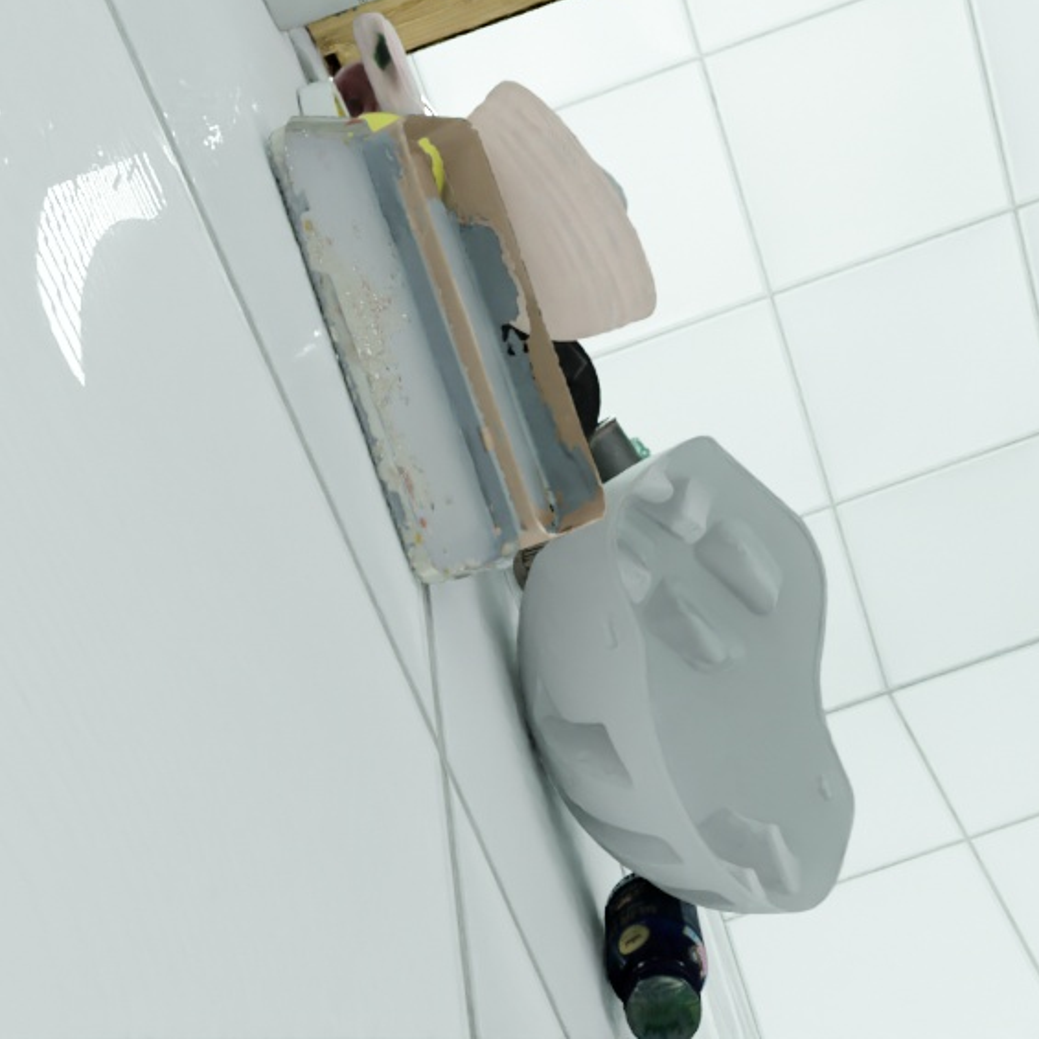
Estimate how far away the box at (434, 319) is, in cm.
78.6
